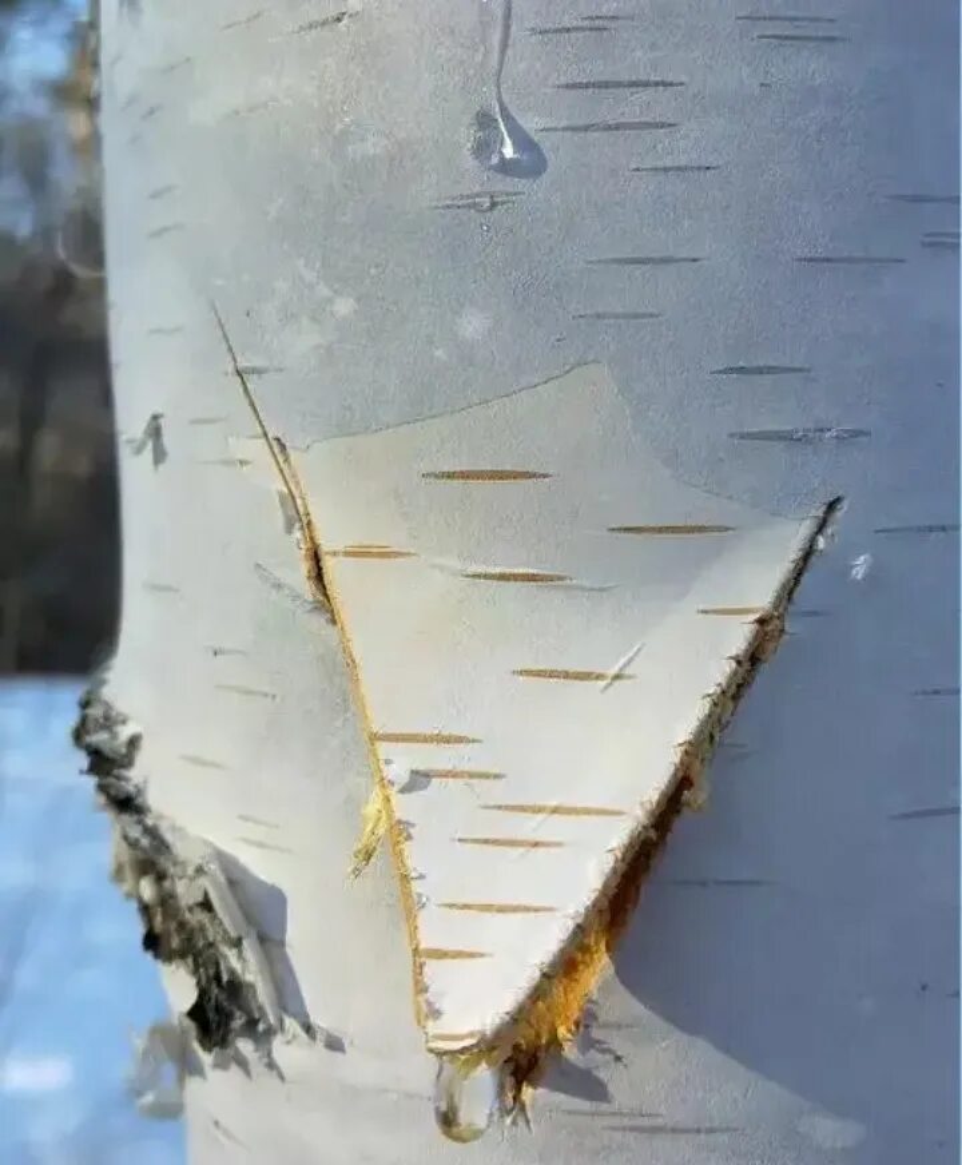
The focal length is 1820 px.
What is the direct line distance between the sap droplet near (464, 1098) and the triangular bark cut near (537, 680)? approx 0.040 meters
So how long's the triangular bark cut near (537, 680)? That's around 0.066 meters.
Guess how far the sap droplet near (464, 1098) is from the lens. It's about 0.171 meters away.
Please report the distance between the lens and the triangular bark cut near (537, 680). 0.171 meters.
